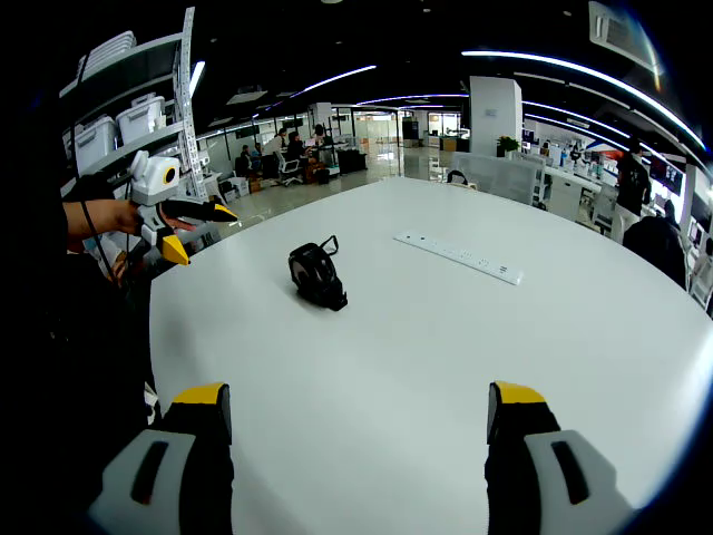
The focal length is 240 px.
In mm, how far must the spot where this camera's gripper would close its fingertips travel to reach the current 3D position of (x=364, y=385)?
139

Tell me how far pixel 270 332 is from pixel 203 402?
26.8cm

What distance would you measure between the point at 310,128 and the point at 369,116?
1634mm

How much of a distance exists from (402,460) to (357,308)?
0.757 ft

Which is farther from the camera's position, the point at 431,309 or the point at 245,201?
the point at 245,201

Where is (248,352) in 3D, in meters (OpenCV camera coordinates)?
(-0.157, 0.110, 0.295)

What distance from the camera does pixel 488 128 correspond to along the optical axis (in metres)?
3.792

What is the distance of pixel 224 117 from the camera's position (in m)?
4.520

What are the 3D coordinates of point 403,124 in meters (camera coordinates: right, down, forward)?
(1.164, -3.987, 5.254)

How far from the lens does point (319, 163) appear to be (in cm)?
440.9

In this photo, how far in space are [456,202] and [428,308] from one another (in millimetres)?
561

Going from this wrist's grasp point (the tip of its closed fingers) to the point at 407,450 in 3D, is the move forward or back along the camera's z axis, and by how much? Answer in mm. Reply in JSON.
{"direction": "forward", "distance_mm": 53}

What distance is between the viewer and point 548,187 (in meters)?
2.018

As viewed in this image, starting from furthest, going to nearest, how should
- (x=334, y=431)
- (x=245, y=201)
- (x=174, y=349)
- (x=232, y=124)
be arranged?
(x=232, y=124), (x=245, y=201), (x=174, y=349), (x=334, y=431)

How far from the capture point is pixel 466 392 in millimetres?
223

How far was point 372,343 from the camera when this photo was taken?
11.79 inches

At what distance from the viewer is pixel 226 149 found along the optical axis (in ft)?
15.806

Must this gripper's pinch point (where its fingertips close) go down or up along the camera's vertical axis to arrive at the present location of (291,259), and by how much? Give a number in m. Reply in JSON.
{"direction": "up", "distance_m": 0.087}

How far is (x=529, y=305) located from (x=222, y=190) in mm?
5189

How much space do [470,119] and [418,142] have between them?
164.5 cm

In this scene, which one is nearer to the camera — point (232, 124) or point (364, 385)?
point (364, 385)

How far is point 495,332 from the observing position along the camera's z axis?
287mm

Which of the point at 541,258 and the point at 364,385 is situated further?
the point at 541,258

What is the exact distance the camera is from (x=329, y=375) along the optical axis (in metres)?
0.263

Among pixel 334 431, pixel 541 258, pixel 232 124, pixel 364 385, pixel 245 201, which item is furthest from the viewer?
pixel 232 124

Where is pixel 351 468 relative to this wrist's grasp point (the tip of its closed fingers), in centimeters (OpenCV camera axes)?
(-1.2, 12.1, 4.2)

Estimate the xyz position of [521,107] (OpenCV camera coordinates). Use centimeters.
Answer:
(368.4, -380.4, 335.8)
